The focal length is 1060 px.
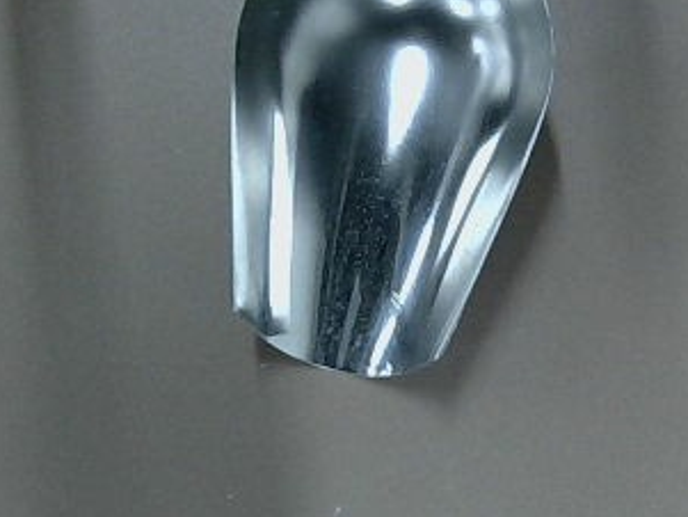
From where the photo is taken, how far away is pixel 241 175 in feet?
1.113

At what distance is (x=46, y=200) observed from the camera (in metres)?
0.371

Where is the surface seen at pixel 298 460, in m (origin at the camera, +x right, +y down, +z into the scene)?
(-0.015, 0.067, 0.352)

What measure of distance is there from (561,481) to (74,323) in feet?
0.561

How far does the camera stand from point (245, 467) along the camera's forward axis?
1.160 feet

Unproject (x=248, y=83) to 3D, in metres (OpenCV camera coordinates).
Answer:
(-0.029, -0.053, 0.335)

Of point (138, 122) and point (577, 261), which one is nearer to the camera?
point (577, 261)

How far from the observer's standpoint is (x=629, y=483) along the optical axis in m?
0.338

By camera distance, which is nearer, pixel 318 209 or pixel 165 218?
pixel 318 209

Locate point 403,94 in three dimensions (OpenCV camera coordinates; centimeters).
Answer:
(1.9, -5.1, 33.3)

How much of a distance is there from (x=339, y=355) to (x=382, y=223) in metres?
0.046

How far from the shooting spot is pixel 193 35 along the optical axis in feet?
1.219

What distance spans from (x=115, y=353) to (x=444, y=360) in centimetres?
11.0

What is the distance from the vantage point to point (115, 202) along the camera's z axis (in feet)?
1.209

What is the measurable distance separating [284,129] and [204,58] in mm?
52

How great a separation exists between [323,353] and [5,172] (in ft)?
0.408

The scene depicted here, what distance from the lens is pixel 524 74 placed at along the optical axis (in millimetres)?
322

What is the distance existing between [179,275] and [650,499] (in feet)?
0.572

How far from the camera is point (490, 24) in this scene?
32.5 centimetres

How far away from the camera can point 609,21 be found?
0.356 meters

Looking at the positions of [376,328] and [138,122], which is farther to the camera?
[138,122]
